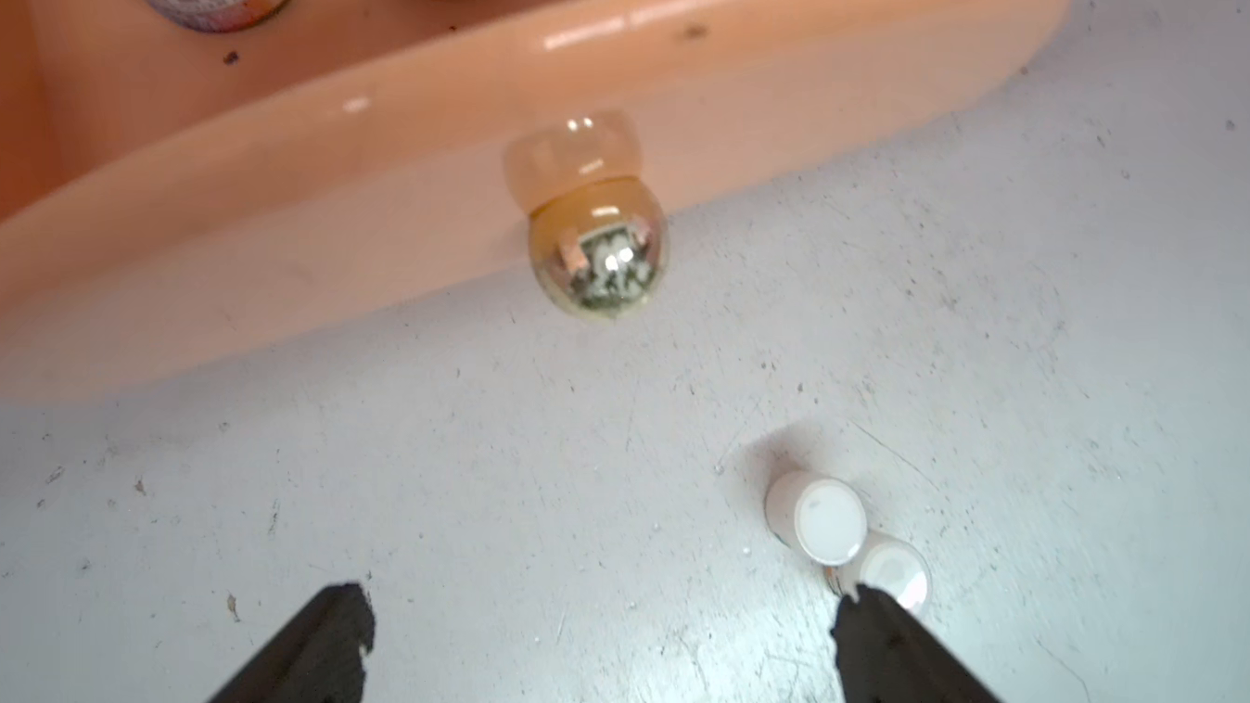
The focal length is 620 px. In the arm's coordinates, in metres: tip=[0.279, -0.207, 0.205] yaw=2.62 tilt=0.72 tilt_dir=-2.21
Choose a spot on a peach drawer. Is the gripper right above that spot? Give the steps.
Peach drawer: at (183, 195)
Going straight down, the gripper lands at: (555, 498)
Offset right in the picture ≈ -0.046 m
Offset up in the picture ≈ 0.048 m
Picture right, in the arm's axes = (cos(yaw), sin(yaw)) = (cos(2.62), sin(2.62)) = (-0.867, 0.498)
Picture up, in the arm's axes = (-sin(yaw), cos(yaw)) = (-0.498, -0.867)
Move = offset right × picture right + offset up × picture up = -0.046 × (-0.867, 0.498) + 0.048 × (-0.498, -0.867) = (0.016, -0.065) m
New position = tip + move = (0.279, -0.207) + (0.016, -0.065) = (0.295, -0.272) m
Length of the move = √(0.016² + (-0.065)²) = 0.067 m
Lined up (within 0.02 m)? 0.067 ≥ 0.02, so no
